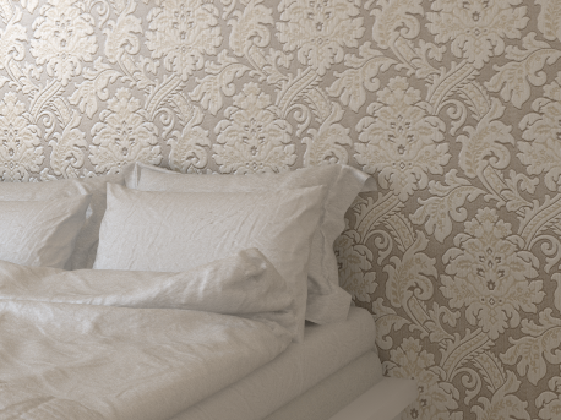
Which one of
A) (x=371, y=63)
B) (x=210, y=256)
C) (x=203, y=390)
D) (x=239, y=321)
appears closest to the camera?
(x=203, y=390)

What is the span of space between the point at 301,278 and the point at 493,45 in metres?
0.65

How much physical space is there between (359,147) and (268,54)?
1.03ft

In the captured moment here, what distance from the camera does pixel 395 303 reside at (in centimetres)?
251

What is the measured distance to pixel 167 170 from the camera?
2662 millimetres

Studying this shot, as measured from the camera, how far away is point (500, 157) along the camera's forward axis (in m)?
2.36

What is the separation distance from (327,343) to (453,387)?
0.35 m

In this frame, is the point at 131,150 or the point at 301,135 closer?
the point at 301,135

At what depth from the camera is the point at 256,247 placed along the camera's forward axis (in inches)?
88.8

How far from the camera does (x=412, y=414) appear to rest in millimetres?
2524

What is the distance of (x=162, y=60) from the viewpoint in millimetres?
2698

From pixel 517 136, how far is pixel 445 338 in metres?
0.47

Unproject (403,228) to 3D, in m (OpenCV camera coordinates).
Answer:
(0.27, 0.04, 2.48)

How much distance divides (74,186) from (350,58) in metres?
0.77

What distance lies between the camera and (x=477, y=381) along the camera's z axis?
245 centimetres

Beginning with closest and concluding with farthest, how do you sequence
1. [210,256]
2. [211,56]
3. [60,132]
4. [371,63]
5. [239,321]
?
[239,321] → [210,256] → [371,63] → [211,56] → [60,132]

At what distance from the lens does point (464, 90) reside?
2376mm

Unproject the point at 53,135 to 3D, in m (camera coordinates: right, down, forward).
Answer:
(-0.60, -0.20, 2.87)

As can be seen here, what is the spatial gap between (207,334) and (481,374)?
72 cm

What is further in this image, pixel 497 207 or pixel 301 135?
pixel 301 135

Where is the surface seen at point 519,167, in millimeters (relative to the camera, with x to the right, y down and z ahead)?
(509, -93, 2346)

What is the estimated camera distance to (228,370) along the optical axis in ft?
6.23
